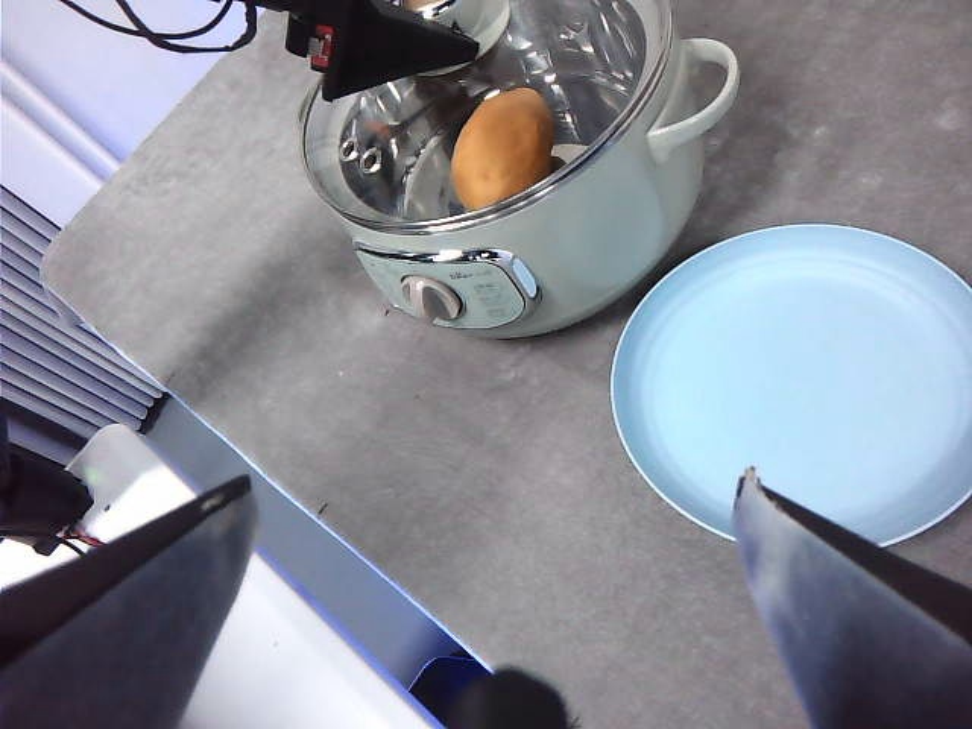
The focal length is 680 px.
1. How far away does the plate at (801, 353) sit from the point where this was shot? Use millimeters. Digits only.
401
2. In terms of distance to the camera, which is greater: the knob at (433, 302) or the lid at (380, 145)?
lid
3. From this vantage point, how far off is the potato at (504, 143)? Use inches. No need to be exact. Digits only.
17
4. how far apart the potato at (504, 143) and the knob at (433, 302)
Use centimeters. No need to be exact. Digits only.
11
